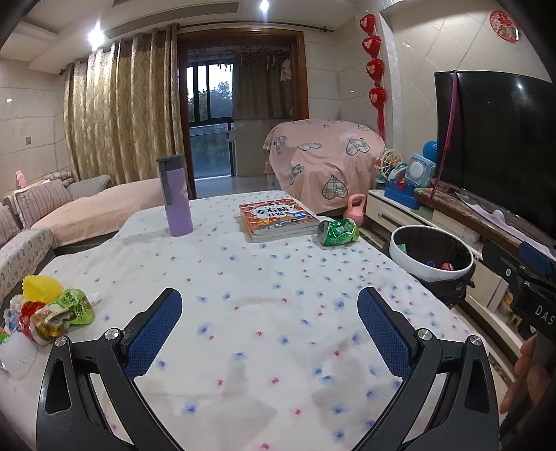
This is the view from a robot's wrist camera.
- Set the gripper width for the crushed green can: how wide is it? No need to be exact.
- Around 4in.
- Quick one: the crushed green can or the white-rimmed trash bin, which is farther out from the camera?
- The crushed green can.
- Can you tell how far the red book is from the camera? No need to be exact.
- Around 21in.
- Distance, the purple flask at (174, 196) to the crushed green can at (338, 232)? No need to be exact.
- Around 15in.
